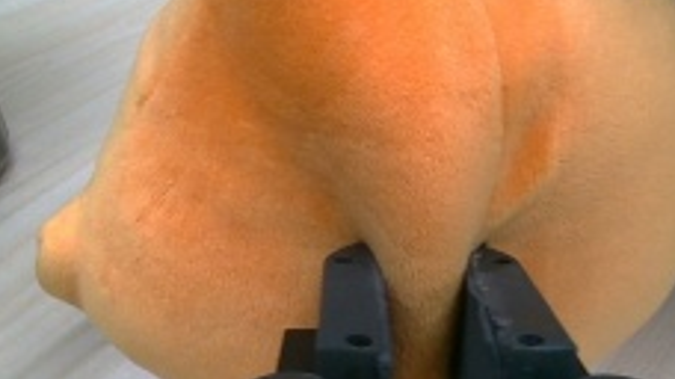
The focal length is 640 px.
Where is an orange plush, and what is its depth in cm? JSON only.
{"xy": [418, 90], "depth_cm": 8.8}
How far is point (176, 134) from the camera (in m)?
0.102
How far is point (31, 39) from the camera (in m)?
0.283
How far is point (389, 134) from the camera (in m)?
0.087
